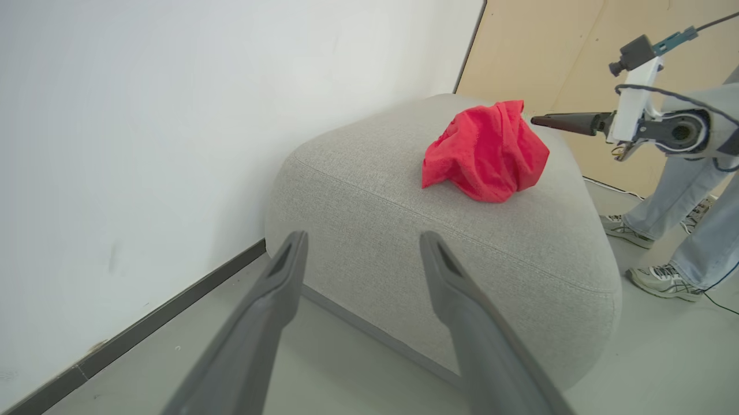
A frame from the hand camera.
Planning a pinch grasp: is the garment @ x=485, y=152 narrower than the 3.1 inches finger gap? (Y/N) N
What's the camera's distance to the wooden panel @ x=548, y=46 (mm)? 1570 millimetres
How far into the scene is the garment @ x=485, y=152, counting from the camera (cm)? 36.3 centimetres
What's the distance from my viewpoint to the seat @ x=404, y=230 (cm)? 38.3 centimetres
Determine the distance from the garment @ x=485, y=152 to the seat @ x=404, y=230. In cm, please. 14.6 centimetres
